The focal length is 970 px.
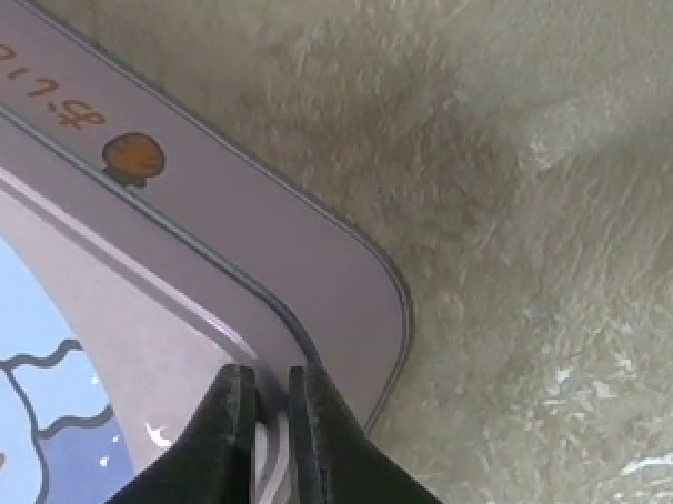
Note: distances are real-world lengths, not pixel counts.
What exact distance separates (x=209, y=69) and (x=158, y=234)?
0.063 meters

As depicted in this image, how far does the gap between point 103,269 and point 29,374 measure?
3.3cm

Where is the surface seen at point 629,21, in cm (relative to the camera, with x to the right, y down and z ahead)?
(4.8, -3.8, 16.2)

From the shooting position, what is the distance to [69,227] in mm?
159

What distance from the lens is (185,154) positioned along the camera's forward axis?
0.199 m

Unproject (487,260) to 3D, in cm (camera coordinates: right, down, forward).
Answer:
(2.9, 0.2, 18.8)

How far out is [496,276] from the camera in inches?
7.41

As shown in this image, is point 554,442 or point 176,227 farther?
point 554,442

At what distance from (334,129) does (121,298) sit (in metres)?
0.063

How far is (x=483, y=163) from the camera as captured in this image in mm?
183

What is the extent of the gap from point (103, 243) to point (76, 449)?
0.143 ft

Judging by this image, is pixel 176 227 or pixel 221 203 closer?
pixel 176 227

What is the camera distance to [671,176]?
16.5cm

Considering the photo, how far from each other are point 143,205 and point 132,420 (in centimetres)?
3.7

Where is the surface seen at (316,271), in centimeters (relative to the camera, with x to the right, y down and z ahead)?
(-0.4, 0.4, 18.5)

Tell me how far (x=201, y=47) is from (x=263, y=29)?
18 millimetres

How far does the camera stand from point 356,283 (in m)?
0.190

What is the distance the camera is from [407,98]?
0.188 meters

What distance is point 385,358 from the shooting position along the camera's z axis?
196mm

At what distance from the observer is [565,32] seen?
6.62 inches
